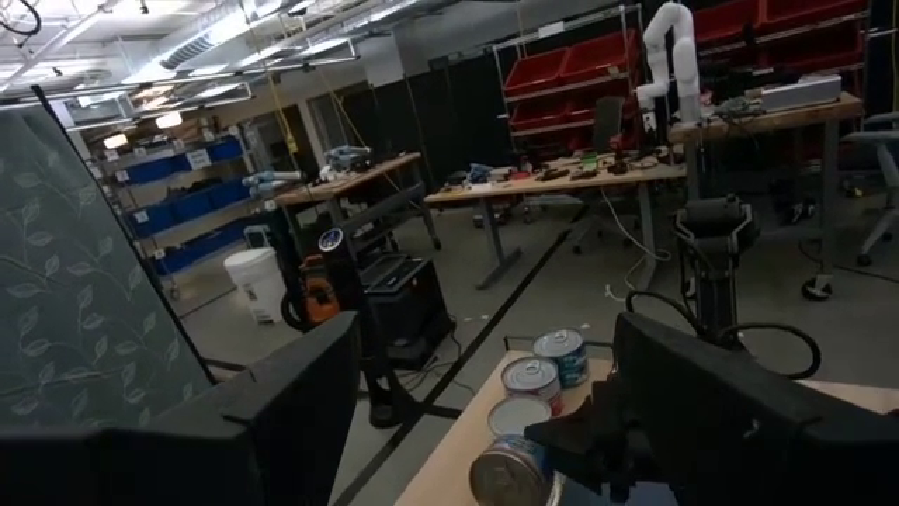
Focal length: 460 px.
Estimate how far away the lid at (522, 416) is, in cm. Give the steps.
Actual size ≈ 8.3 cm
Opposite edges: (489, 416), (551, 416)
Apparent size = 551 - 489 = 62 px
Distance from the camera = focal length × actual size / apparent size = 460 × 8.3 / 62 = 61.6 cm
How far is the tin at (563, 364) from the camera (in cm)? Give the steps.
Actual size ≈ 9.2 cm
Opposite edges: (555, 331), (569, 386)
Apparent size = √((569 - 555)² + (386 - 331)²) = 57 px
Distance from the camera = focal length × actual size / apparent size = 460 × 9.2 / 57 = 74.2 cm
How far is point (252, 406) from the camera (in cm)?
6.3
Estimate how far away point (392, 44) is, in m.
5.557
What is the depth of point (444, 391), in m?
2.439
